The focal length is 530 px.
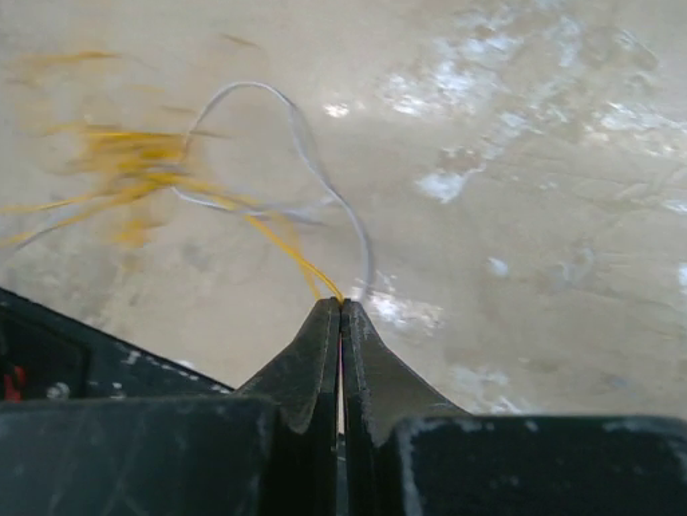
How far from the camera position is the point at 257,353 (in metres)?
0.309

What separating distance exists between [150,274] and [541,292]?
24.1 cm

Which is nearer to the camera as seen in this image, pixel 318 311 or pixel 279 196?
pixel 318 311

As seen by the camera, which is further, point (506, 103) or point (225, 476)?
point (506, 103)

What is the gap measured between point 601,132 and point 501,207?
0.173 feet

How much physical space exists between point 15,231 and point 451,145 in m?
0.345

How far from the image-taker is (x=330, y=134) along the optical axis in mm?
282

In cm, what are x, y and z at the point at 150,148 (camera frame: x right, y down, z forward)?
(-12.5, -7.1, 34.1)

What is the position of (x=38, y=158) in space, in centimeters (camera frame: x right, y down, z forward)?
(-22.9, -7.4, 39.2)

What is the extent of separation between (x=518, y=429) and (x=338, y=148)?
25.8 cm

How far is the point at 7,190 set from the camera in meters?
0.410

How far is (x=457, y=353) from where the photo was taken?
256 mm

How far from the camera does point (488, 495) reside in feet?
0.099

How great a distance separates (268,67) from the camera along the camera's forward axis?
298 millimetres

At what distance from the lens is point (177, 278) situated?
0.334m

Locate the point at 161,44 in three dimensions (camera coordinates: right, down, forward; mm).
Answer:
(-116, -136, 333)

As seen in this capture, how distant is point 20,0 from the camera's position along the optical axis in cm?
39.4

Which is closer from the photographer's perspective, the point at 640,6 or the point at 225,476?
the point at 225,476

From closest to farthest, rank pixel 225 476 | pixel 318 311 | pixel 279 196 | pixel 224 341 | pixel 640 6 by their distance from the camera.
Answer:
pixel 225 476, pixel 318 311, pixel 640 6, pixel 279 196, pixel 224 341

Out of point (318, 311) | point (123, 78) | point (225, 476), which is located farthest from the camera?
point (123, 78)

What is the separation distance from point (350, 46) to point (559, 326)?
0.174 metres

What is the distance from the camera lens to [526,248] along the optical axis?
9.45 inches

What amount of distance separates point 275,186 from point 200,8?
0.405 ft
